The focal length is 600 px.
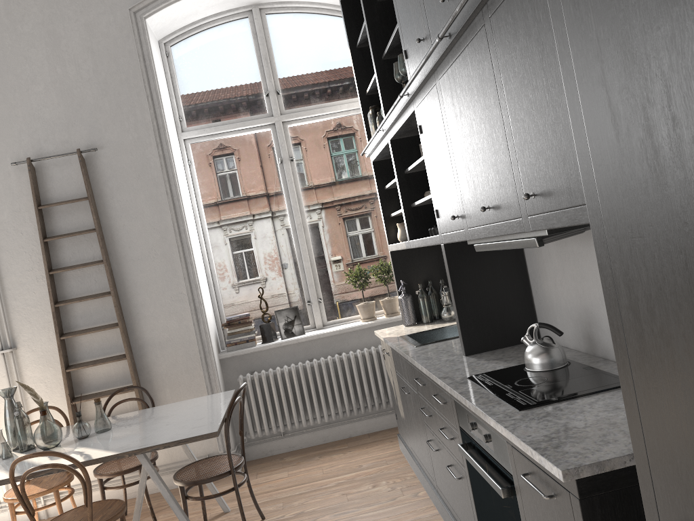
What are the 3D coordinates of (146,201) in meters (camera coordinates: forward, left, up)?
(4.82, 1.61, 0.52)

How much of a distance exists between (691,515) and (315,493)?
342 cm

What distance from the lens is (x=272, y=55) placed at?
17.7ft

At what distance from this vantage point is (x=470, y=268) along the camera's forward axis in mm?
3047

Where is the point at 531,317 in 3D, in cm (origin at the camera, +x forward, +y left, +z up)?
(308, -94, -26)

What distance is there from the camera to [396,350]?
3.73 meters

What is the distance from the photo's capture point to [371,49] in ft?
12.5

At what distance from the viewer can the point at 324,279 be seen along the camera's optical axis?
5472mm

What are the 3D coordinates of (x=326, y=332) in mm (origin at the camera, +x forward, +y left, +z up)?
(5173, 178, -571)

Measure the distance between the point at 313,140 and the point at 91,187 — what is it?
1924 millimetres

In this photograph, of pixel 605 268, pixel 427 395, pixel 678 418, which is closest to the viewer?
pixel 678 418

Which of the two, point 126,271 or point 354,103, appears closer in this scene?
point 126,271

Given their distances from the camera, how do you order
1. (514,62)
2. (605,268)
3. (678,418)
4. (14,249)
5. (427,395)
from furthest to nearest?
(14,249) > (427,395) > (514,62) > (605,268) > (678,418)

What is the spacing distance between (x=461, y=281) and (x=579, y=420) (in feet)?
4.26

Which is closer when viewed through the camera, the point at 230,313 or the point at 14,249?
the point at 14,249

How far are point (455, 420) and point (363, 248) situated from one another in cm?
299

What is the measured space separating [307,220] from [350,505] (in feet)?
8.39

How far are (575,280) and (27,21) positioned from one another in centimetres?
456

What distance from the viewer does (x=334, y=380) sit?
16.6 feet

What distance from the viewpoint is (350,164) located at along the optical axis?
5493mm

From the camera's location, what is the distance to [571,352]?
2.68 metres

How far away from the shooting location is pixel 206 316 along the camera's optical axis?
4.87 meters

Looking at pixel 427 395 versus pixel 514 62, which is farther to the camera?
pixel 427 395
